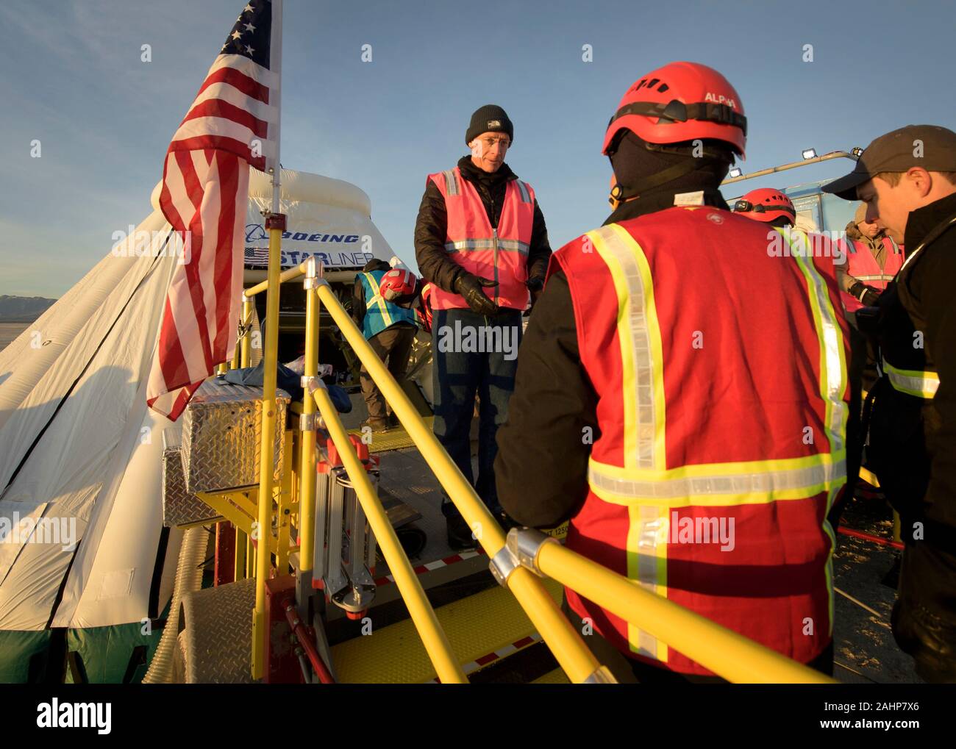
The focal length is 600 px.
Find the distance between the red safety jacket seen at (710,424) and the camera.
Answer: 0.92 m
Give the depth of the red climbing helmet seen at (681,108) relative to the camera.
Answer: 1.05 m
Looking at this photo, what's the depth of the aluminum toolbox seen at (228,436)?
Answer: 2.00 m
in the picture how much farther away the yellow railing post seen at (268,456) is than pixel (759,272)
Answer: 0.94 m
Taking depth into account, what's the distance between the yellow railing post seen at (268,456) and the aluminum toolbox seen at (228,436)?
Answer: 0.21 m
